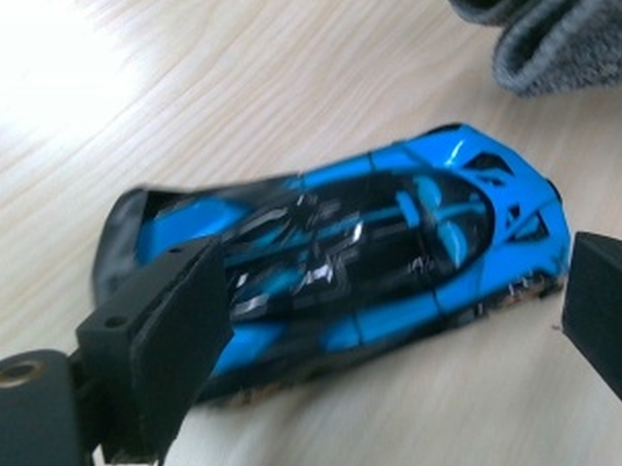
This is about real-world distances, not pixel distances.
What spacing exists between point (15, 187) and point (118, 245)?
82 mm

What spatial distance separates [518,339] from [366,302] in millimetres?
60

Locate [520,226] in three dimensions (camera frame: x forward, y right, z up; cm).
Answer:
(14.2, 6.9, 0.2)

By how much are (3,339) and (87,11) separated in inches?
6.44

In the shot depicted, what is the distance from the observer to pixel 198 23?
8.85 inches

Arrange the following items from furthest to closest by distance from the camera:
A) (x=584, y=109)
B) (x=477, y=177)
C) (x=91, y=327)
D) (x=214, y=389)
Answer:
(x=584, y=109) > (x=477, y=177) > (x=214, y=389) > (x=91, y=327)

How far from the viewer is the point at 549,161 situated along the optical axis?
0.593 ft

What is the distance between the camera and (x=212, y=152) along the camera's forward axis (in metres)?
0.188

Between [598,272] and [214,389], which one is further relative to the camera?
[214,389]

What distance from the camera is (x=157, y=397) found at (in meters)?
0.073

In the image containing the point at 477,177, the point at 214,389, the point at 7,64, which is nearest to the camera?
the point at 214,389

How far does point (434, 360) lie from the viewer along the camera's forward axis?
145 mm

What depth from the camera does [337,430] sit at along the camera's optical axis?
0.449ft

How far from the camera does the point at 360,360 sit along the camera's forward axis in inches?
5.62

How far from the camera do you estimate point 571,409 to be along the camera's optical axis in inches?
5.34

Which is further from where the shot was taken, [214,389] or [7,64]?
[7,64]

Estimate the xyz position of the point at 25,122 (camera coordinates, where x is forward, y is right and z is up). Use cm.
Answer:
(19.8, -11.9, 4.7)

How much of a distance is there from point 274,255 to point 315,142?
0.241 feet

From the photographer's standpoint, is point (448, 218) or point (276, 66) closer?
point (448, 218)

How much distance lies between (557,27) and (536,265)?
3.31 inches

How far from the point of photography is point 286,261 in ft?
0.430

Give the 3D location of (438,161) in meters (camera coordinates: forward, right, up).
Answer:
(0.150, 0.044, 0.025)

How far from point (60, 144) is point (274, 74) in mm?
94
